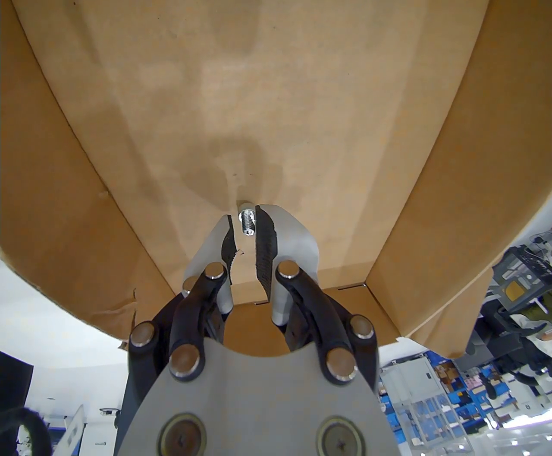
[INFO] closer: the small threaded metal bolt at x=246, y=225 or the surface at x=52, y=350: small threaded metal bolt at x=246, y=225
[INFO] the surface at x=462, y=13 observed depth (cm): 8.2
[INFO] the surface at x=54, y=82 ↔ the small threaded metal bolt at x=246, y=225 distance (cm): 11.0
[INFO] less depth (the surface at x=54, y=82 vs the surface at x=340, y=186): surface at x=54, y=82
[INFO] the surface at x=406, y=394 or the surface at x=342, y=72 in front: surface at x=342, y=72
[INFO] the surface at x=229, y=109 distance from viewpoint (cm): 9.8
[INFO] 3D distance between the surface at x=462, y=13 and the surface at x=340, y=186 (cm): 10.3
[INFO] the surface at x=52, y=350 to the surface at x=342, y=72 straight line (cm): 42.2
